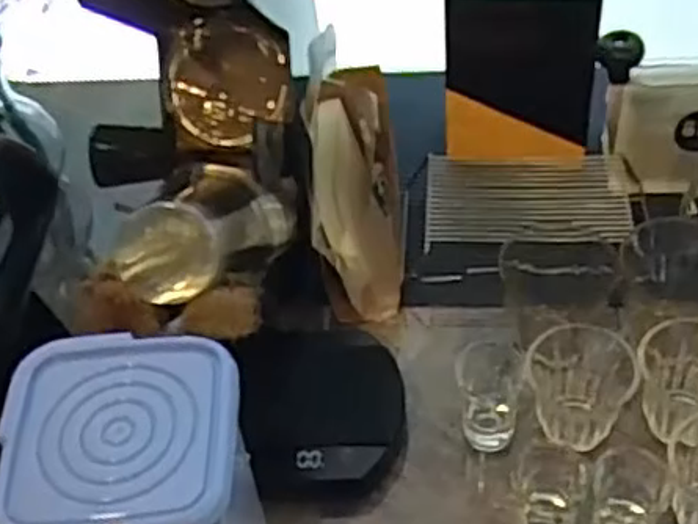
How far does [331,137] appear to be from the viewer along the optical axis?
2.304ft

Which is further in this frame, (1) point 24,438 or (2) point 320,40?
(2) point 320,40

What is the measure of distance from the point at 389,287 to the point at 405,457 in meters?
0.132

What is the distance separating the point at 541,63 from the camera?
748 millimetres

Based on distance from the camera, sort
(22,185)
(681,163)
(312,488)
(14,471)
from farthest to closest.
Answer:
(681,163) > (312,488) > (22,185) > (14,471)

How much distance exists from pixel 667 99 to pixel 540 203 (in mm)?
124

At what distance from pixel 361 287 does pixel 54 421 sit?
302 mm

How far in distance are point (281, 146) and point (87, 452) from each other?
0.328 metres

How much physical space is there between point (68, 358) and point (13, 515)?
79mm

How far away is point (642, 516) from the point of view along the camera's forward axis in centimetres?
56.1

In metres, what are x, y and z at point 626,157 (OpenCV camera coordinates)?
(0.221, -0.083, 0.746)

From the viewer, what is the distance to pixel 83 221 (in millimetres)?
915

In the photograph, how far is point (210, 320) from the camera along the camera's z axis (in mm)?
559

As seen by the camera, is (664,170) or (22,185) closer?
(22,185)

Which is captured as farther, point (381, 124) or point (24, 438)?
point (381, 124)

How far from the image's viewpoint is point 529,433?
0.622m

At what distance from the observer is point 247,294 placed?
0.555 m

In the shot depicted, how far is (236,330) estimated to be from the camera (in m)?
0.549

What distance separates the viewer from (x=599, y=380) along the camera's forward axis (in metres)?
0.625

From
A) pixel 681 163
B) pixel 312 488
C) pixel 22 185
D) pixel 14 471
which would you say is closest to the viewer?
pixel 14 471

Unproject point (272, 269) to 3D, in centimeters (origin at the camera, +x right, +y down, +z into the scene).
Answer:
(-5.7, 0.5, 70.7)

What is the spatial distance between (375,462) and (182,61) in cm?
32.9

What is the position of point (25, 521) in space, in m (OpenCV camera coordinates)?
(-0.142, 0.114, 0.416)
